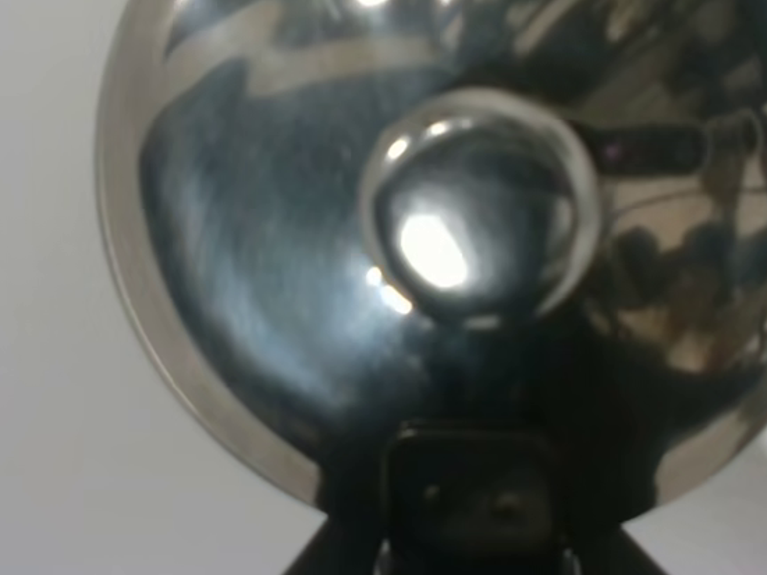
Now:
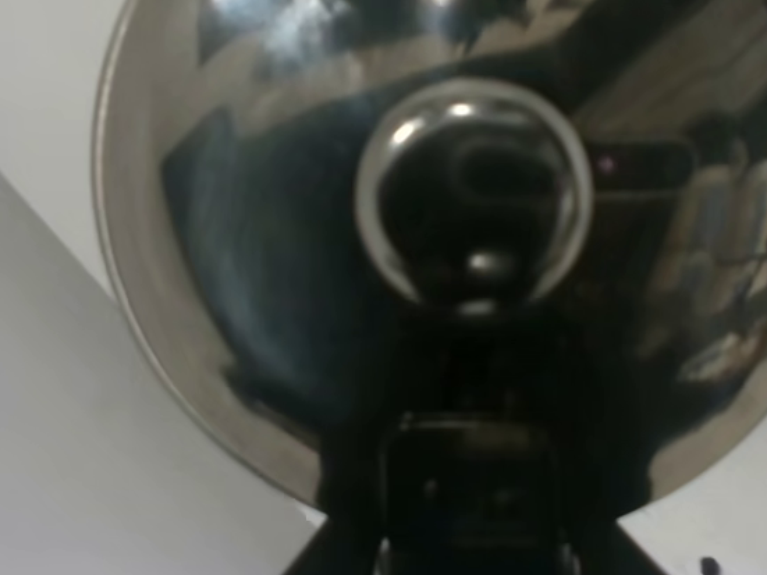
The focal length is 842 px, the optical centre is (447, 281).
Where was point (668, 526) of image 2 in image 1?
out of view
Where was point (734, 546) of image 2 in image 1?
out of view
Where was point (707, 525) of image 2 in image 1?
out of view
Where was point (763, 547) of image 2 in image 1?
out of view
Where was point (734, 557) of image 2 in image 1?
out of view
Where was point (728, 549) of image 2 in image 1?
out of view
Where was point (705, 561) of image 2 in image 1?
out of view
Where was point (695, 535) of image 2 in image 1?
out of view
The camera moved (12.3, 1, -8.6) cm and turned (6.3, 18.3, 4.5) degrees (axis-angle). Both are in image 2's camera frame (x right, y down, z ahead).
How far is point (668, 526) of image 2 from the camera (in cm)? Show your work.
Same point in image 1: out of view, so can't triangulate
Depth by eye ≈ 29.1 cm
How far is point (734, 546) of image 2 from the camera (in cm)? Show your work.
Same point in image 1: out of view, so can't triangulate
Depth by eye ≈ 27.9 cm
